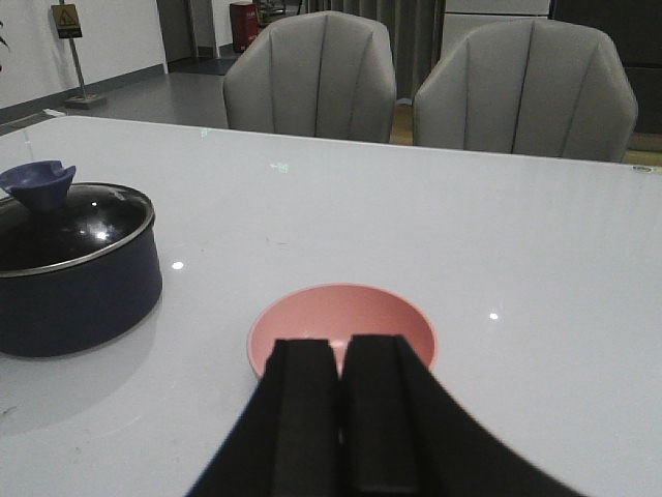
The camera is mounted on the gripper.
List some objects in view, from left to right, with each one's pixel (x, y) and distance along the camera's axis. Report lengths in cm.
1. small blue bowl: [42, 185]; 41.9 cm
2. dark blue cooking pot: [80, 267]; 40.1 cm
3. gray chair: [330, 74]; 139.2 cm
4. pink plate: [335, 313]; 42.9 cm
5. gray chair: [530, 87]; 122.8 cm

